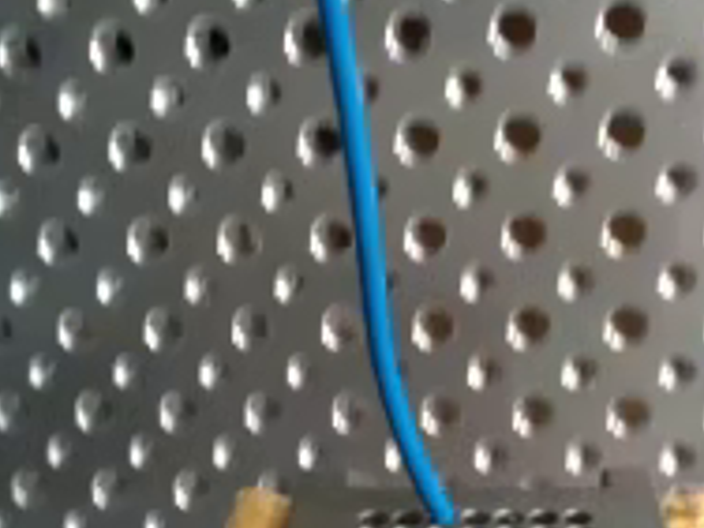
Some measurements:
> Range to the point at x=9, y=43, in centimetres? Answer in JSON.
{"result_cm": 24.1}
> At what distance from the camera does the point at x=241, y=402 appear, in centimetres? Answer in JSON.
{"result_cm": 25.1}
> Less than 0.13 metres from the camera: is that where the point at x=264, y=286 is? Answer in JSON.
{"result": false}
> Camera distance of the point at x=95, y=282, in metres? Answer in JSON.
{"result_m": 0.251}
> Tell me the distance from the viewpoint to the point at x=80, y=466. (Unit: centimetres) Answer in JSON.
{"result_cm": 26.7}
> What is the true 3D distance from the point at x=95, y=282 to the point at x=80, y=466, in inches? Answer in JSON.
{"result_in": 1.8}
